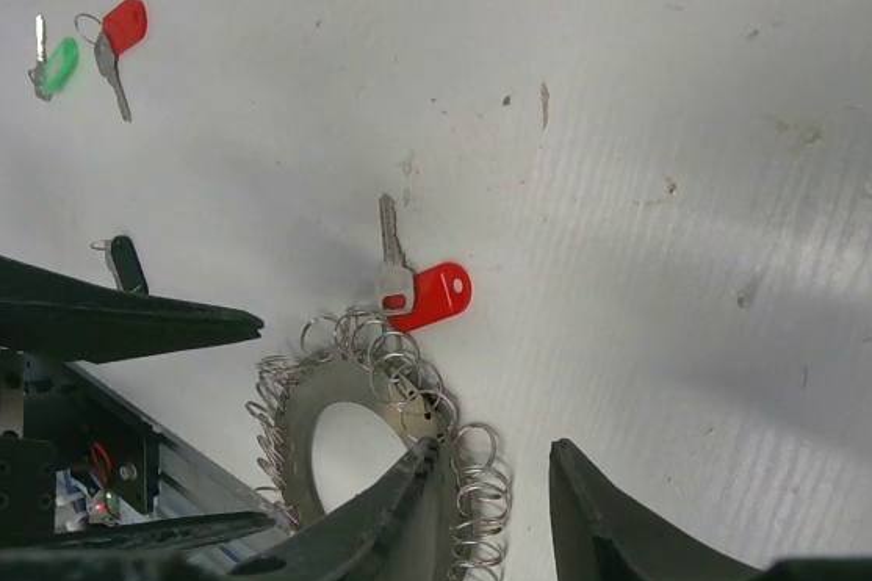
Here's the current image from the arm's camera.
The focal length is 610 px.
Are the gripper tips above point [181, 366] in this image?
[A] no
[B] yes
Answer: A
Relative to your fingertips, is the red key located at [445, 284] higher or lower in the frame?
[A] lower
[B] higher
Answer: B
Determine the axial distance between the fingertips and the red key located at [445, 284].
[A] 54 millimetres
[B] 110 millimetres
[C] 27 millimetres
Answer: B
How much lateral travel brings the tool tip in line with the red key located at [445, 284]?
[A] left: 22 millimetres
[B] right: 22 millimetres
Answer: A
